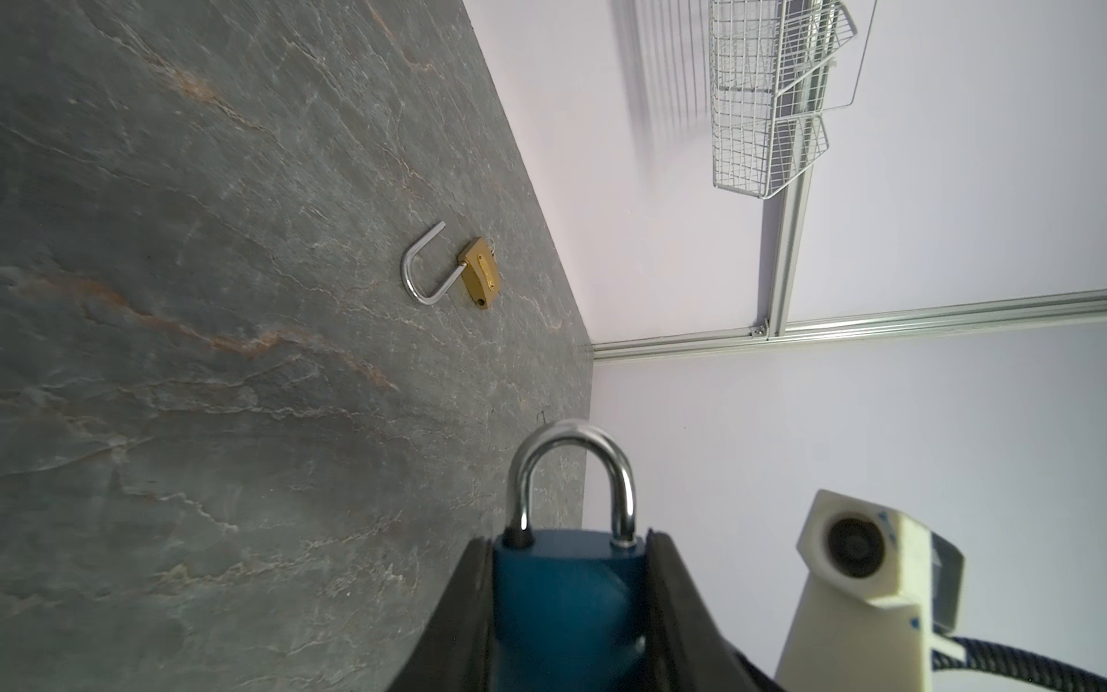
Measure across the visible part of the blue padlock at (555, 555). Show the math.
Actual span ≈ 3.4 cm
Edge pixels: (493, 555), (645, 556)
Span in the image = sqrt((645 - 493)^2 + (556 - 555)^2) = 152 px
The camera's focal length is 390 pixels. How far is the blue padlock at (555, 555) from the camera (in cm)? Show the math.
Distance from the camera = focal length * actual span / span in the image = 390 * 3.4 / 152 = 8.7 cm
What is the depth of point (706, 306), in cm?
82.1
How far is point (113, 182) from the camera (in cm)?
15.1
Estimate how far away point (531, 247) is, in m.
0.577
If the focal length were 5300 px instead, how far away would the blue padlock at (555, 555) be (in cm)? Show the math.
Distance from the camera = focal length * actual span / span in the image = 5300 * 3.4 / 152 = 118.6 cm
